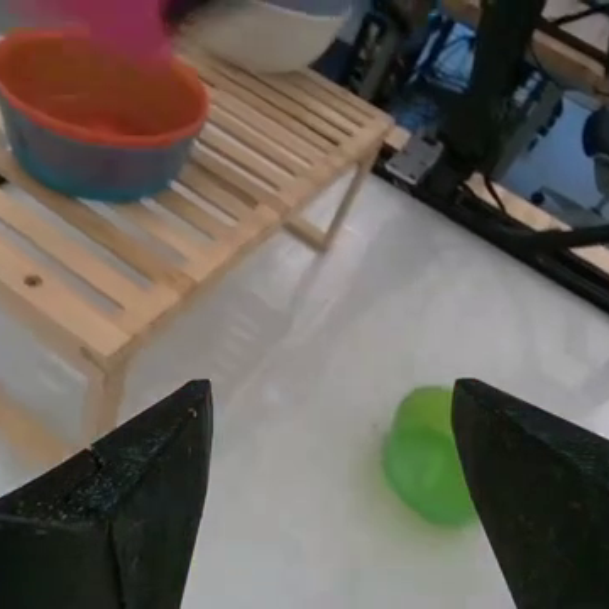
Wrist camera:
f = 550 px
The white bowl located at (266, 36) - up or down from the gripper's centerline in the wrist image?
up
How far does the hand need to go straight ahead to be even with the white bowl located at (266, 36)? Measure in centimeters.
around 40.3 centimetres
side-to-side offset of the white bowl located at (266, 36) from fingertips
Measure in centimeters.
2.6 centimetres left
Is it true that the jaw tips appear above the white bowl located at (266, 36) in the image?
no
